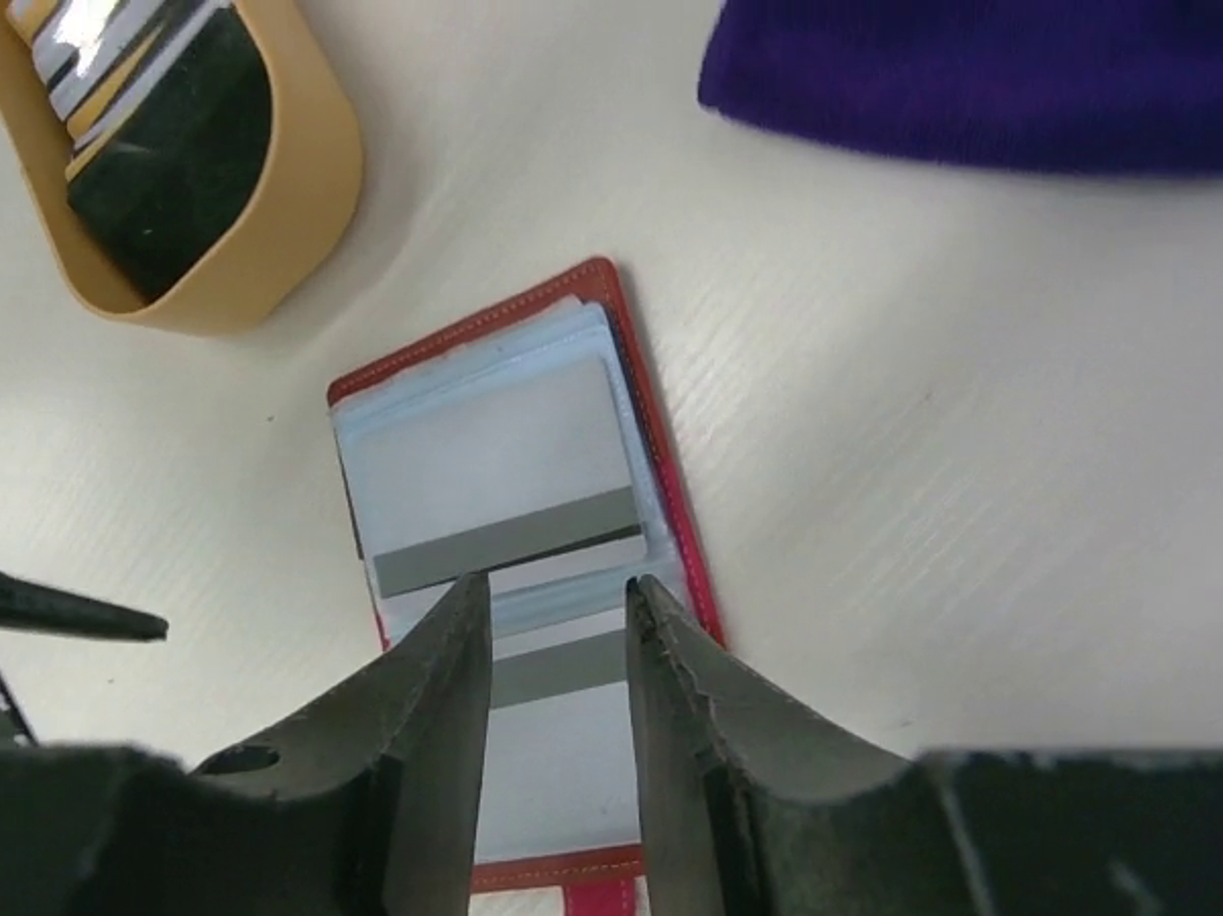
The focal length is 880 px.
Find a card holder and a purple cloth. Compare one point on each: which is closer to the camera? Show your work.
Card holder: pixel (513, 479), depth ~ 24.1 cm
Purple cloth: pixel (1063, 86), depth ~ 18.3 cm
Comparison: 18.3 < 24.1
Closer: purple cloth
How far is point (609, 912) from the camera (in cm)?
23.1
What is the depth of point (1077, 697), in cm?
18.9
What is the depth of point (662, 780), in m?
0.09
